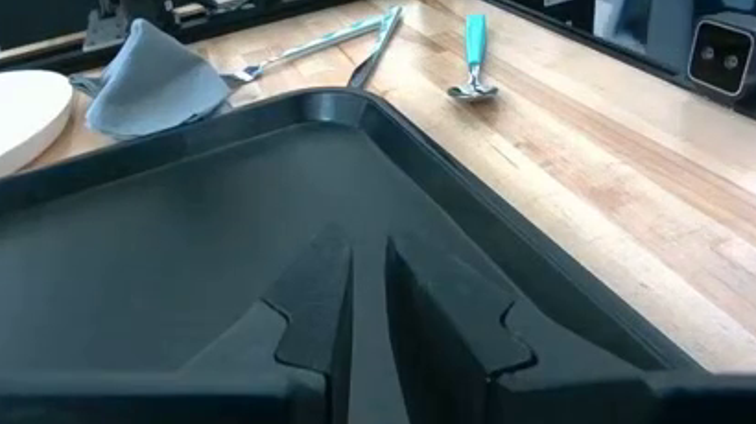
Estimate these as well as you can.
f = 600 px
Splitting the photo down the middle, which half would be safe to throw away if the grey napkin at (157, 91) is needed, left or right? Right
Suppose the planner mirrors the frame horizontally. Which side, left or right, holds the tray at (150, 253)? Right
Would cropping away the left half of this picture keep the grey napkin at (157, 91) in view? No
